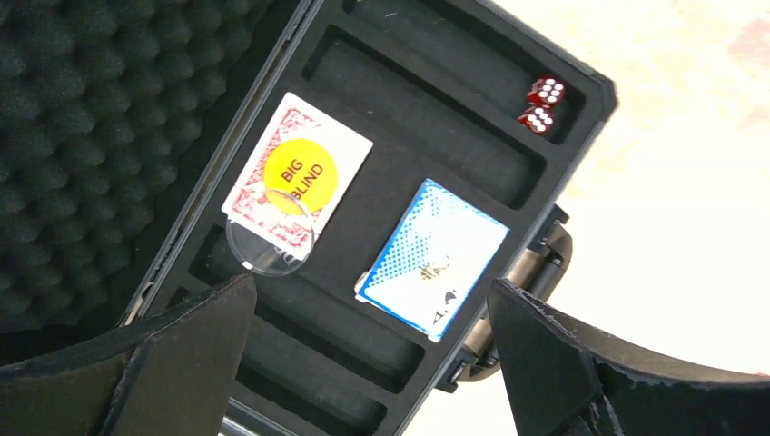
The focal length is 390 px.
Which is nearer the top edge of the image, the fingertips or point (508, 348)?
The fingertips
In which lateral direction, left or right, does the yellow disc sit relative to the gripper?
Left
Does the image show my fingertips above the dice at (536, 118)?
No
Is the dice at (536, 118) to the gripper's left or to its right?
Right
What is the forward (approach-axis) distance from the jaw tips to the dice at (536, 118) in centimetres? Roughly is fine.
15 cm
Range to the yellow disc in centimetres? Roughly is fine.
26 cm
